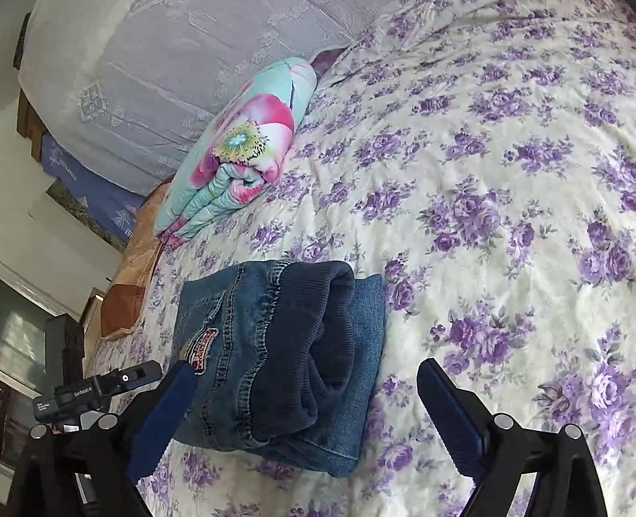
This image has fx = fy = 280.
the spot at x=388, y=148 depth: 31.6 centimeters
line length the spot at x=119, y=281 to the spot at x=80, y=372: 49.7 centimeters
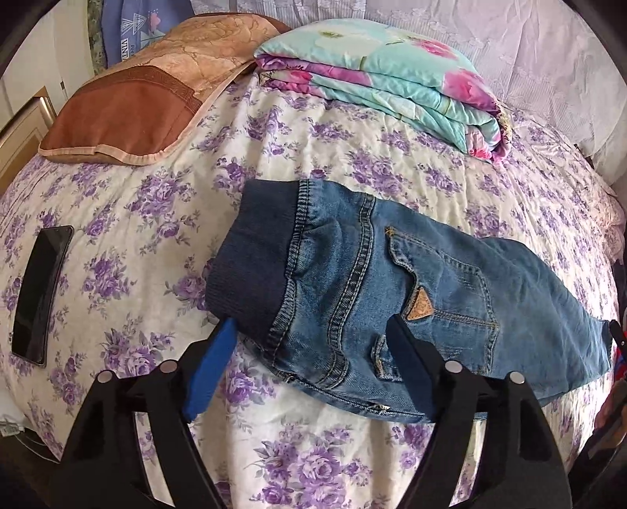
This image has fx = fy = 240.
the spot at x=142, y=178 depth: 20.6 centimeters
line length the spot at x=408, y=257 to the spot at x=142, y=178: 27.2 centimeters
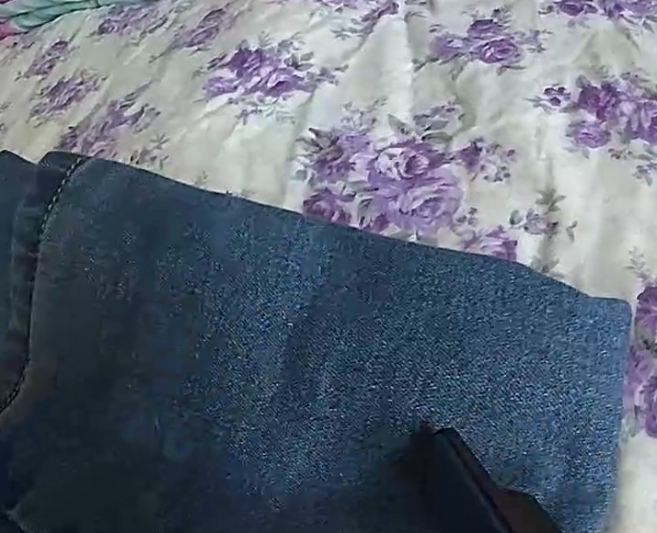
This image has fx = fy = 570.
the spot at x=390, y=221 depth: 19.1 centimeters
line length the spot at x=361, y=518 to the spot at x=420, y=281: 5.8 centimeters
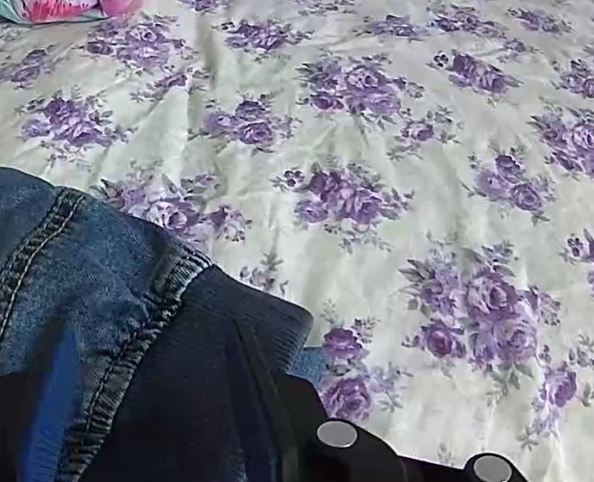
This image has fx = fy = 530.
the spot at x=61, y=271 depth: 15.5 centimeters
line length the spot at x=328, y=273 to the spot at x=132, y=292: 11.0 centimeters
